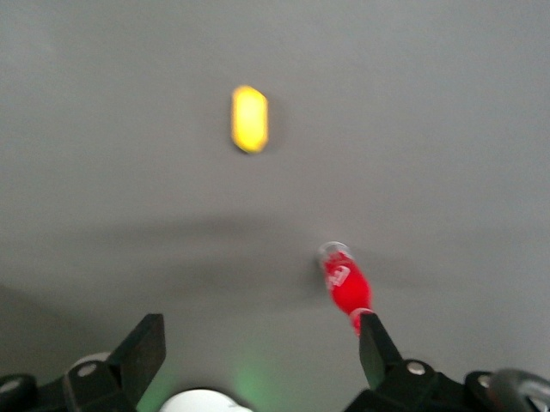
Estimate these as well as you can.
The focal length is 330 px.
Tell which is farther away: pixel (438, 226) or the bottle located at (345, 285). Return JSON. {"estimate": "pixel (438, 226)"}
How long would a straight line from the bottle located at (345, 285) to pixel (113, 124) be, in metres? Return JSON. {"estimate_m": 0.374}
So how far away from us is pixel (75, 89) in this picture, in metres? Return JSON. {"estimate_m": 0.436}
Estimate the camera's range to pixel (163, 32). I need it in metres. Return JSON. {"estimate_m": 0.426}
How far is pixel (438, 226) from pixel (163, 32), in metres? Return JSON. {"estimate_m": 0.495}
